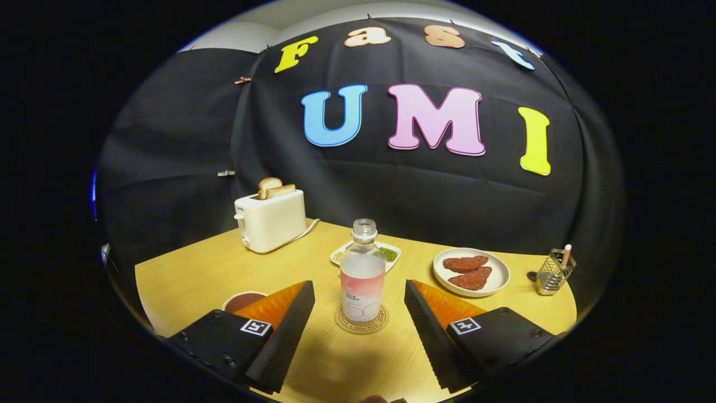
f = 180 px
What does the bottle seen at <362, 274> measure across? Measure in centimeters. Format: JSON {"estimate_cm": 5.3}
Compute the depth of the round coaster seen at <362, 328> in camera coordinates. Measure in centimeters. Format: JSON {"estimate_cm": 22.1}
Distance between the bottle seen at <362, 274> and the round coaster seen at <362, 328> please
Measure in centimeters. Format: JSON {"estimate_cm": 12.8}
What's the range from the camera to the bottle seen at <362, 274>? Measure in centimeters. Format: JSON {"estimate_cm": 19.1}
